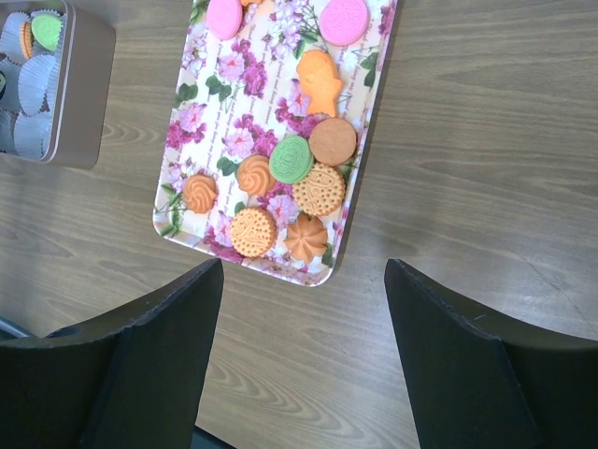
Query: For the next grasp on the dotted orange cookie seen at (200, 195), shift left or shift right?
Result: Left.
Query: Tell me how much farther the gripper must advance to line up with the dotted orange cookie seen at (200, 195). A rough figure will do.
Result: 0.18 meters.
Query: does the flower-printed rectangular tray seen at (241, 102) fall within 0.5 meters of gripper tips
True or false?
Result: True.
